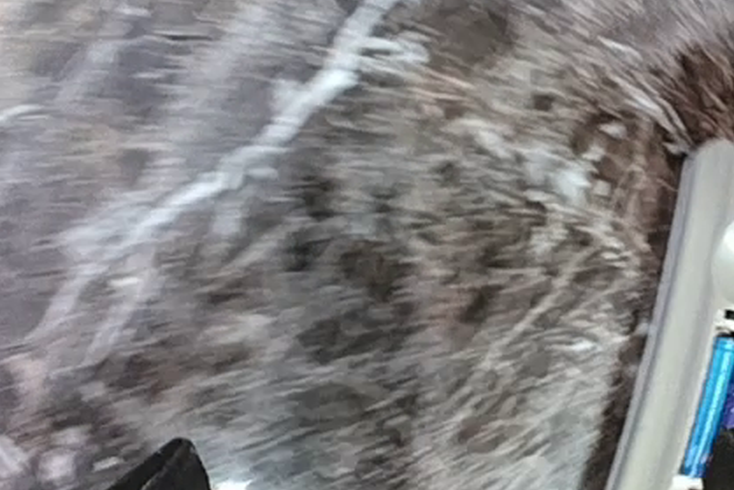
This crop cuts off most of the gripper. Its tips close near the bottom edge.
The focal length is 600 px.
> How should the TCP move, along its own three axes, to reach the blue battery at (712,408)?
Right by 2.9 inches, down by 1.6 inches, forward by 1.9 inches
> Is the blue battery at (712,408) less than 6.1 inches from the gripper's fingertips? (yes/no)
Yes
